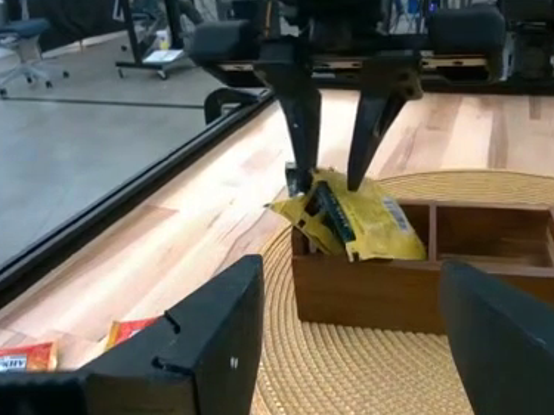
- How much greater is the camera distance to the surface at (80, 132) than to the surface at (248, 46), in millimetres? No need to be exact.
- 3002 millimeters
- Where along the depth axis is the surface at (477, 316), counting from the camera, in millimetres? No need to be exact.
- 86 millimeters
- Identify the one closer to the camera: the surface at (39, 300) or the surface at (420, 262).
- the surface at (420, 262)
- Is the surface at (504, 107) out past 300 millimeters from the camera?
- yes
- The surface at (80, 132) is how far from the surface at (248, 46), in millimetres? No need to be exact.
- 3292 millimeters
